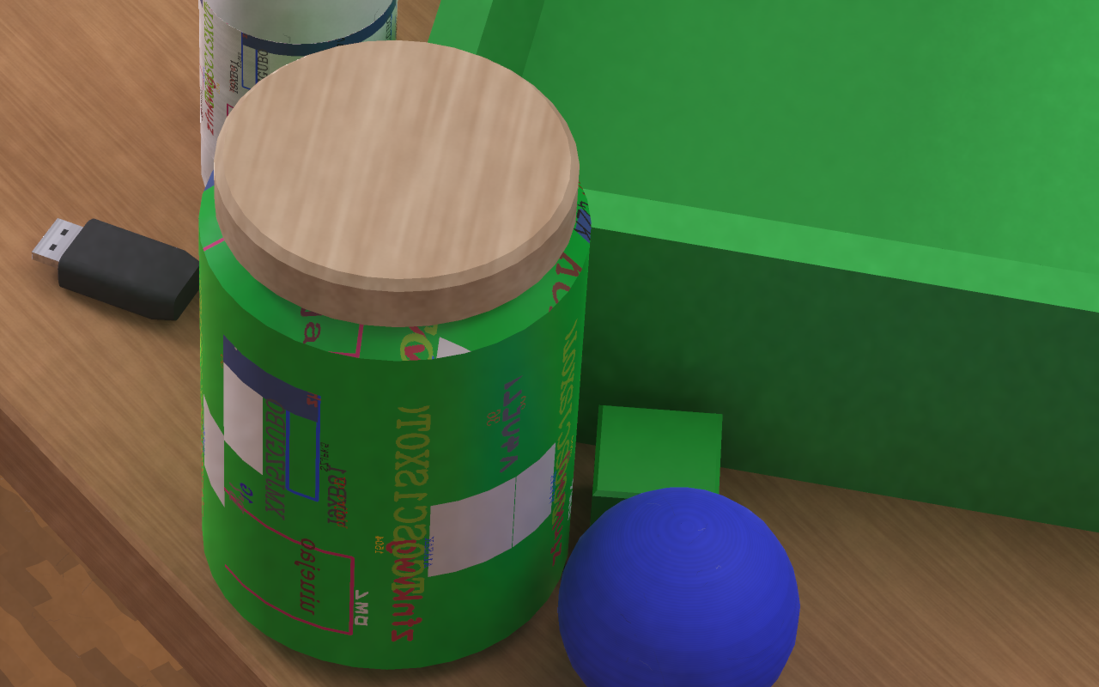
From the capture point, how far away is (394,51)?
1.083 metres

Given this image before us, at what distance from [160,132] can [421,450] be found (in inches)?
8.59

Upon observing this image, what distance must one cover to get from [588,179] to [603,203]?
0.363 feet

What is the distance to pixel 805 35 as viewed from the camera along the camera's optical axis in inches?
50.61

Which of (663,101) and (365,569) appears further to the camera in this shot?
(663,101)

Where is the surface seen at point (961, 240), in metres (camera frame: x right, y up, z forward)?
(0.108, 0.027, 1.232)

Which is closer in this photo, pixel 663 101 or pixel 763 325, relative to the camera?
pixel 763 325

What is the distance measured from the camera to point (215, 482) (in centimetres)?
110.7

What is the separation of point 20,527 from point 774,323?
0.936 meters

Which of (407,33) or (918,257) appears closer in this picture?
(918,257)

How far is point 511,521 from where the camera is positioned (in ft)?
3.591

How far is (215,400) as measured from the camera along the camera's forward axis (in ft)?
3.566

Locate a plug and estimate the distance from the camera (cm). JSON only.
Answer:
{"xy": [120, 268], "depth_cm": 120.0}

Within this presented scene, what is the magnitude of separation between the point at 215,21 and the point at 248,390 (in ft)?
0.498

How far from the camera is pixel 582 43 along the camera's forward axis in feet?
4.197

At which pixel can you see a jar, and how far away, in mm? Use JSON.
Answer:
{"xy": [391, 353], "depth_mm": 1041}

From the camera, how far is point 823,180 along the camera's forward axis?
124.5 centimetres

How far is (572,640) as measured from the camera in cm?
109.2

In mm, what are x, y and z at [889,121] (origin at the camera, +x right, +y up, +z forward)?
(91, 60, 1263)
